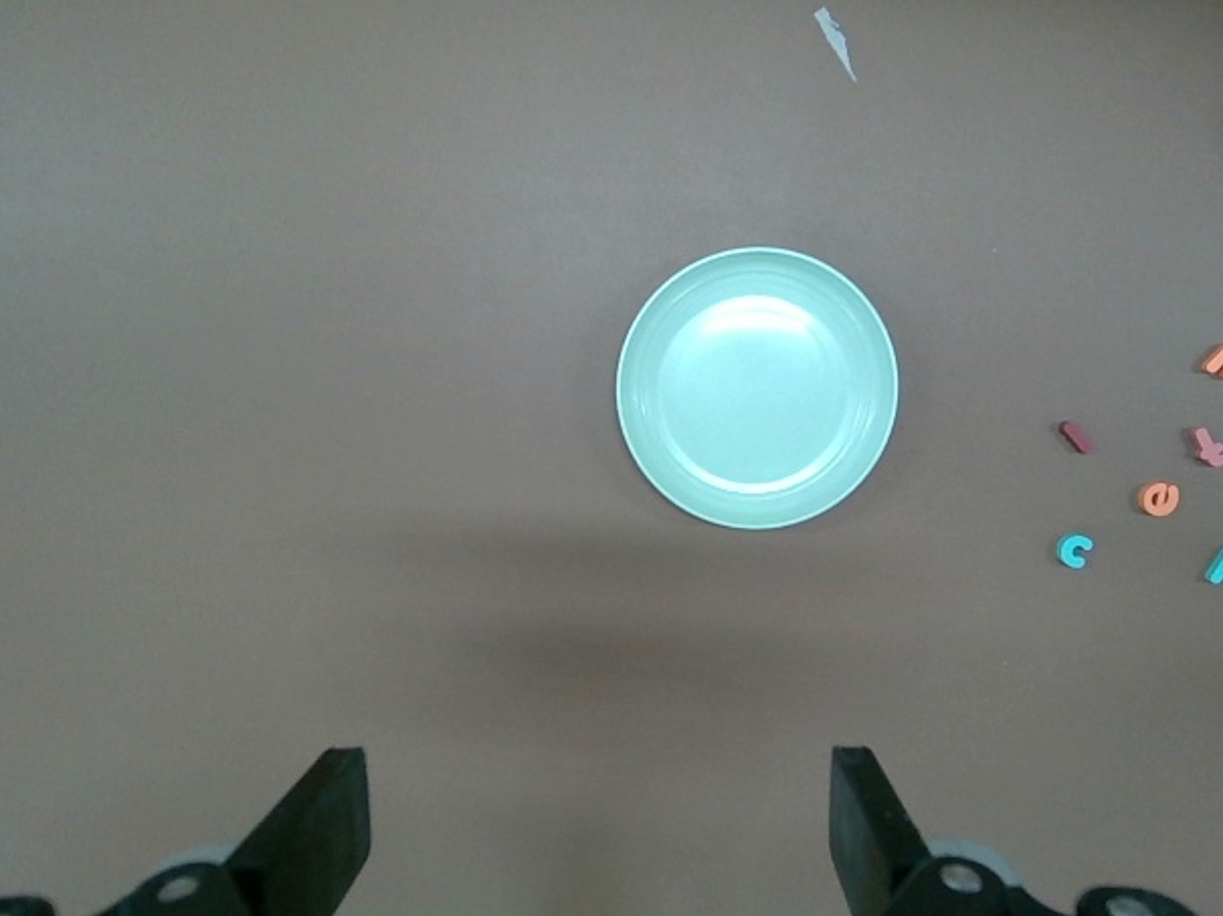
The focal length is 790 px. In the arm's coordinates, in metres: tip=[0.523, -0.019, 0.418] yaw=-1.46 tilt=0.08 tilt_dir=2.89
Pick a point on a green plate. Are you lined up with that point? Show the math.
Green plate: pixel (757, 387)
Spot straight below the gripper: (653, 461)
Error right in the image ≈ 0.076 m
Error up in the image ≈ 0.050 m
Image right, in the arm's axes = (cos(yaw), sin(yaw)) = (cos(-1.46), sin(-1.46)) = (0.111, -0.994)
Image up, in the arm's axes = (-sin(yaw), cos(yaw)) = (0.994, 0.111)
Move = error right × image right + error up × image up = 0.076 × (0.111, -0.994) + 0.050 × (0.994, 0.111) = (0.058, -0.070) m
Goal = tip + move = (0.523, -0.019) + (0.058, -0.070) = (0.581, -0.089) m
Length of the move = √(0.058² + (-0.070)²) = 0.091 m
Lined up (within 0.02 m)? 0.091 ≥ 0.02, so no
